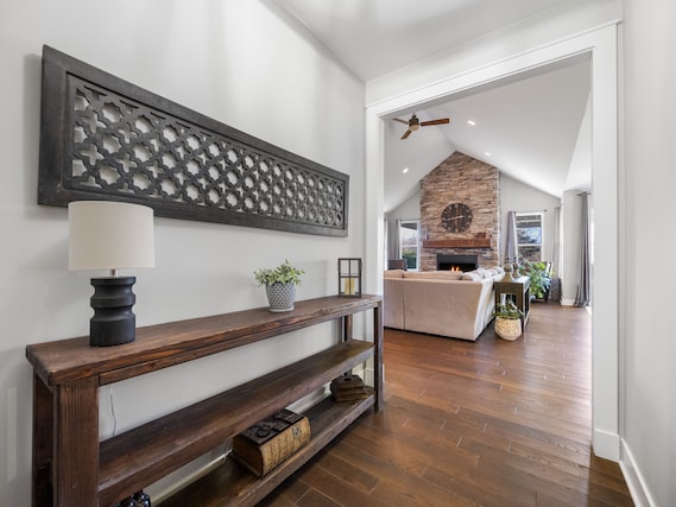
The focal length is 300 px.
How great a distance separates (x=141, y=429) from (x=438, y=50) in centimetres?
297

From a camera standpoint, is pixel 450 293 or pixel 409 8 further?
pixel 450 293

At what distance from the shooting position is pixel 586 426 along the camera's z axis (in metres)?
2.08

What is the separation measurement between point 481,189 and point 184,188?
8174 mm

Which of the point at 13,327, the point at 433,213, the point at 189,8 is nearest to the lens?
the point at 13,327

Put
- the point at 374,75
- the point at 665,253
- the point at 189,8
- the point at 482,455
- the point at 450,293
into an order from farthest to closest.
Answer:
the point at 450,293, the point at 374,75, the point at 482,455, the point at 189,8, the point at 665,253

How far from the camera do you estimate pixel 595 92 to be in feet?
5.96

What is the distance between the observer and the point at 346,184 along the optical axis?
8.13ft

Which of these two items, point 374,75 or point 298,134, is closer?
point 298,134

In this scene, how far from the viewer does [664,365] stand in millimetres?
1213

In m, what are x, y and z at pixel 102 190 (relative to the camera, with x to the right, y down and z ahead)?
(-0.91, -0.24, 1.12)

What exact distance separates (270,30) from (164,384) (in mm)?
2092

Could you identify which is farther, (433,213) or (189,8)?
(433,213)

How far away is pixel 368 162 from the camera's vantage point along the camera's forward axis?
274cm

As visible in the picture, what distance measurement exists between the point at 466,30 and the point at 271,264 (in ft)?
6.82

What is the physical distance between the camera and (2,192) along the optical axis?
0.93m

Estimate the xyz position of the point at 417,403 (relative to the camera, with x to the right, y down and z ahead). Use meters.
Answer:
(0.60, 1.14, 2.36)

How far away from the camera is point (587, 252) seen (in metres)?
6.79

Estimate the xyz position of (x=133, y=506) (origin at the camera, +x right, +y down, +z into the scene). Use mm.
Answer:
(-744, 918, 1068)

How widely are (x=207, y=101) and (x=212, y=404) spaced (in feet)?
4.92

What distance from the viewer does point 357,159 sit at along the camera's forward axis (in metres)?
2.66

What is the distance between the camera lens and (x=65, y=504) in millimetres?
770

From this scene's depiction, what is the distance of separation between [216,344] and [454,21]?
2.44m
